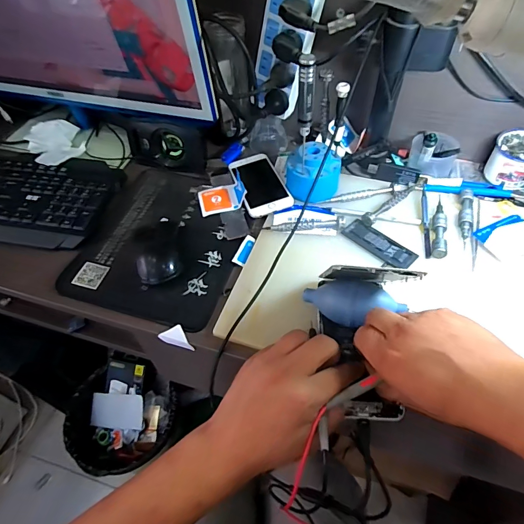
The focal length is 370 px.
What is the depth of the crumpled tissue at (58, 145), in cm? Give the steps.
Opposite edges: (28, 142), (85, 142)
Real span across the line of sight ≈ 9.8 cm
Span in the image = 85 - 28 = 57 px
Depth = focal length × real span / span in the image = 370 × 9.8 / 57 = 63.6 cm
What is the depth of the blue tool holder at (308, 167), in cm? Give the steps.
Opposite edges: (313, 141), (313, 203)
Real span across the line of sight ≈ 8.5 cm
Span in the image = 203 - 141 = 62 px
Depth = focal length × real span / span in the image = 370 × 8.5 / 62 = 50.7 cm
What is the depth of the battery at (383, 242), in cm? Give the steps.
Opposite edges: (346, 226), (411, 265)
Real span across the line of sight ≈ 9.7 cm
Span in the image = √((411 - 346)² + (265 - 226)²) = 76 px
Depth = focal length × real span / span in the image = 370 × 9.7 / 76 = 47.2 cm
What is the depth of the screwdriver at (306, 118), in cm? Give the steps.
Opposite edges: (306, 53), (302, 170)
Real span across the line of sight ≈ 13.6 cm
Span in the image = √((306 - 302)² + (170 - 53)²) = 117 px
Depth = focal length × real span / span in the image = 370 × 13.6 / 117 = 43.0 cm
